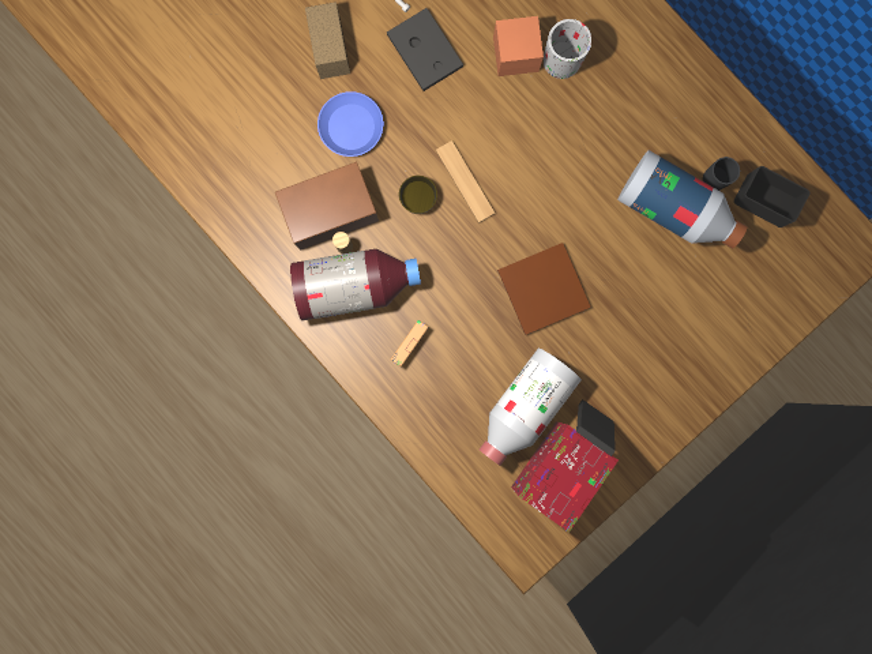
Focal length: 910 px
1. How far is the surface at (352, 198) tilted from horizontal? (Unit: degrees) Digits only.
0
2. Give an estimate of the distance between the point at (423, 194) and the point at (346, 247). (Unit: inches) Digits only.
4.5
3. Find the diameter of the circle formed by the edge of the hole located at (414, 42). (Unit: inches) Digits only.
0.5
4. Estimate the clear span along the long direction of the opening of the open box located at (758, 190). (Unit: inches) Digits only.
2.5
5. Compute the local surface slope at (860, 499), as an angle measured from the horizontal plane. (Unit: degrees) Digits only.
90
